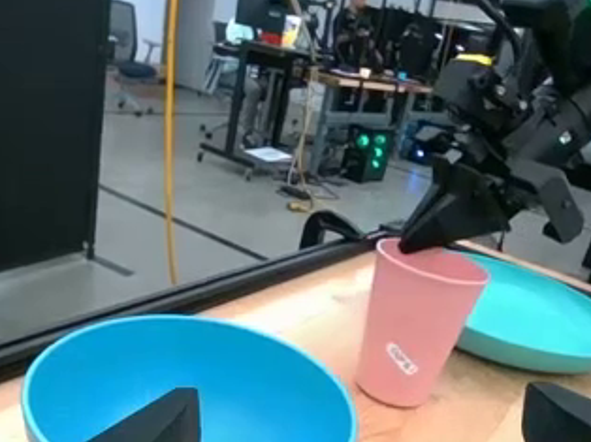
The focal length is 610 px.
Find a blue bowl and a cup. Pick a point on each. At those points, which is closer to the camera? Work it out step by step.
Blue bowl: at (277, 410), depth ≈ 33.8 cm
Cup: at (428, 283), depth ≈ 40.0 cm
Depths: 33.8 < 40.0
Closer to the camera: blue bowl
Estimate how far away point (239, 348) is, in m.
0.349
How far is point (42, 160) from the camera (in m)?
2.201
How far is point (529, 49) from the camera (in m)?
0.425
